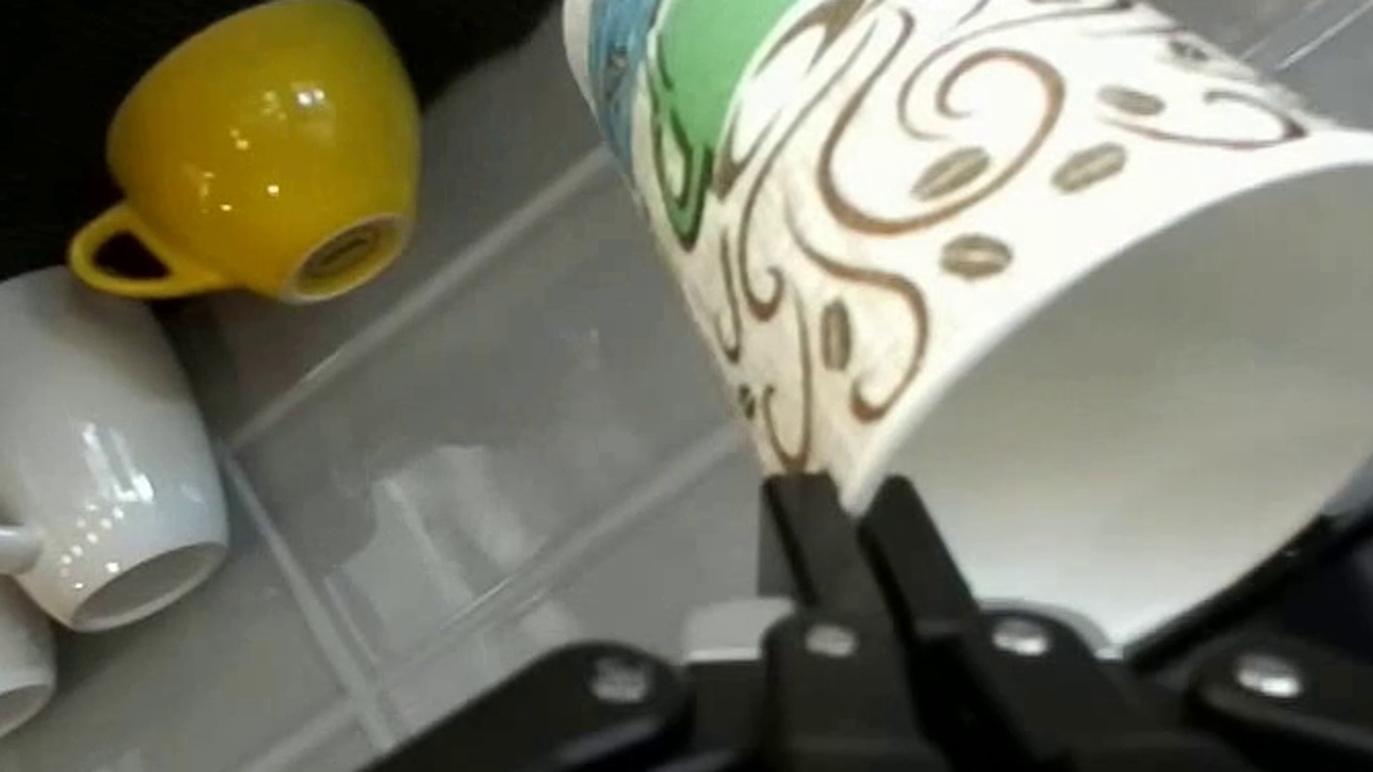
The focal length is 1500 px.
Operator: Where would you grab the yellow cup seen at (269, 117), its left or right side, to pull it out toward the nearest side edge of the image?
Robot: Left
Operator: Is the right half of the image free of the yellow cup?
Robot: Yes
